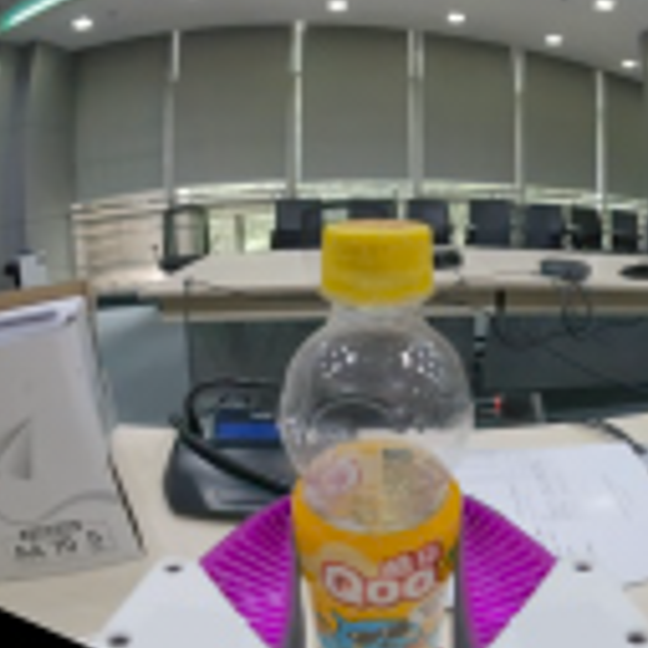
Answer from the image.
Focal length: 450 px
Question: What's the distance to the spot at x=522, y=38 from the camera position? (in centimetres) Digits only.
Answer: 411.0

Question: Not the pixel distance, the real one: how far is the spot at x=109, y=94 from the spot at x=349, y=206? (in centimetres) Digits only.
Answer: 313.4

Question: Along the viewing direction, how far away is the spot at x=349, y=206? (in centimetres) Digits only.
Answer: 459.6

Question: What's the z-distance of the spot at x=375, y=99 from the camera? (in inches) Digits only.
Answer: 179.8

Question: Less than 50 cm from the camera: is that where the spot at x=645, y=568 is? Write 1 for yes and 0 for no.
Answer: 1

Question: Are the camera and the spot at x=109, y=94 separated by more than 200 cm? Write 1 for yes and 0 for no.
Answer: 1

